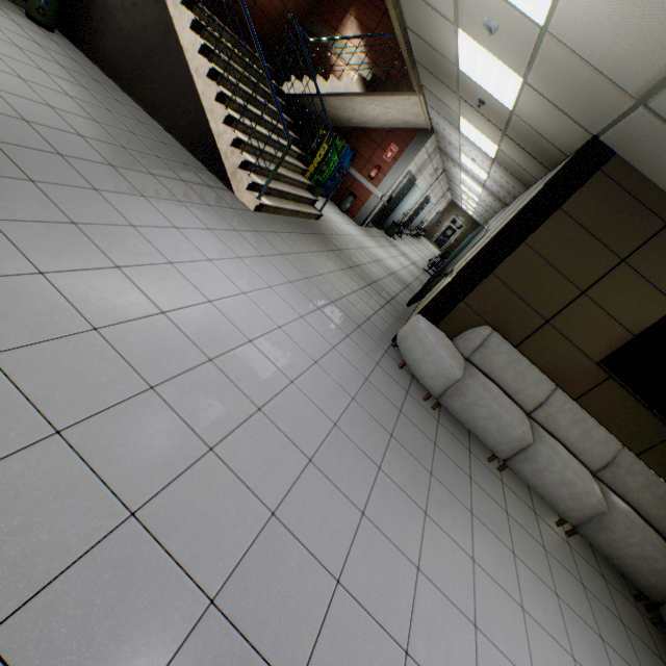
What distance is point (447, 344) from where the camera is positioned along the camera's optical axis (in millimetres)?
4262

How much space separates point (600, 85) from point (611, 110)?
12.2 inches

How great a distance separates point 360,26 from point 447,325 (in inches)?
381

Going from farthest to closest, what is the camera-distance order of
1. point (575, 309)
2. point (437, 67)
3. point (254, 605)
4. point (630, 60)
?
point (437, 67), point (575, 309), point (630, 60), point (254, 605)

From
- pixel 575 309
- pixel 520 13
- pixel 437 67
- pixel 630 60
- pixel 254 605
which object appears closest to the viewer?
pixel 254 605

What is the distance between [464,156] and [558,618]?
9890 mm

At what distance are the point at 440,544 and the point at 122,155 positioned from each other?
506 cm

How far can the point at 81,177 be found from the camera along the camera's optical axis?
3.03 metres

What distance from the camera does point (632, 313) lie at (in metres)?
3.90

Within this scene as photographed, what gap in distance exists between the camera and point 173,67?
5.25 meters

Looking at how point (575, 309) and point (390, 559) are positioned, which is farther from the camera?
point (575, 309)

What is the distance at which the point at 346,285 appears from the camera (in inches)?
218

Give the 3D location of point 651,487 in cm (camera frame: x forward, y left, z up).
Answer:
(411, -393, -191)

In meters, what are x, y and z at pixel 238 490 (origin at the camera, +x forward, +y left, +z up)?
(1.83, 0.52, -0.86)

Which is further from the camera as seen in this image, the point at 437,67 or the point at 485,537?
the point at 437,67

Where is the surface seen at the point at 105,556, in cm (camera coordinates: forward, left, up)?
(130, 89, -87)

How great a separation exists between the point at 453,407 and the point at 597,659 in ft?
7.53

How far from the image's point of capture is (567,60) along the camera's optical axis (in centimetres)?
291

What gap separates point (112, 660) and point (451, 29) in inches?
231

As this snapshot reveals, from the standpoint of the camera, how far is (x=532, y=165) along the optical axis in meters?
5.85

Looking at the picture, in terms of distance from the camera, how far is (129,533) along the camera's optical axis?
1.39 m

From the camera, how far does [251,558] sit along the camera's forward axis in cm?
162

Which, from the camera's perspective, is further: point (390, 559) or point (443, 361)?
point (443, 361)
